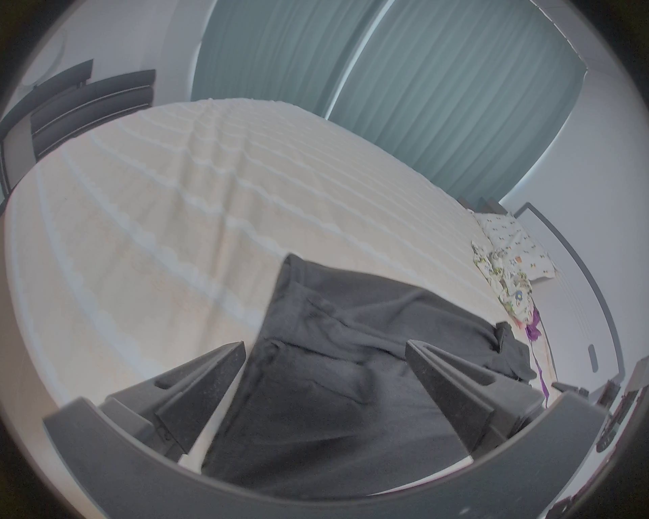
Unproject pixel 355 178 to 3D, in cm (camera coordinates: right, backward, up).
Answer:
(7.7, -40.6, 19.9)

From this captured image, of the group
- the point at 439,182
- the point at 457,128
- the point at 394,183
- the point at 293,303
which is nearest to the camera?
the point at 293,303

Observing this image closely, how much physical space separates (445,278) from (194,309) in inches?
15.03

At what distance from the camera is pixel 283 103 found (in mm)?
883

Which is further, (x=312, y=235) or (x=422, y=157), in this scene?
(x=422, y=157)

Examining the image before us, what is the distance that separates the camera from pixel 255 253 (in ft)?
0.54

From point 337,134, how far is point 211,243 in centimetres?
81.2

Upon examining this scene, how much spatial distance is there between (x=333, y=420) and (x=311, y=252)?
0.16 metres

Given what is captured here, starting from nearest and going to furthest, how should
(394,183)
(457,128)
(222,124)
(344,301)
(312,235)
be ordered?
1. (344,301)
2. (312,235)
3. (222,124)
4. (394,183)
5. (457,128)

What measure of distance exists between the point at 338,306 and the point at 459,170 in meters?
1.79

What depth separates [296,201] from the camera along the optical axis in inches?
9.73

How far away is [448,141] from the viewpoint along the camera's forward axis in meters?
1.08

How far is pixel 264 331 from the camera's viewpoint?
0.12 metres

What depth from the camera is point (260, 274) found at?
0.15 metres

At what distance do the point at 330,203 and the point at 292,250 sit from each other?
0.430 feet

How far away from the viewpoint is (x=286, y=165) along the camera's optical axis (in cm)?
30.7

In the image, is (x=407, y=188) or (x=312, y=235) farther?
(x=407, y=188)

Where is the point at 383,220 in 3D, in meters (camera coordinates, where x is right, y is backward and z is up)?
(0.113, -0.323, 0.075)

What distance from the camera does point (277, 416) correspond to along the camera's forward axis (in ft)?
0.27

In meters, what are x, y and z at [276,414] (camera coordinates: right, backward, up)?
(-0.029, -0.084, -0.095)

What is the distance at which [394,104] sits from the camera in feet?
3.32

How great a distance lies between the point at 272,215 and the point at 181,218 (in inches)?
4.10
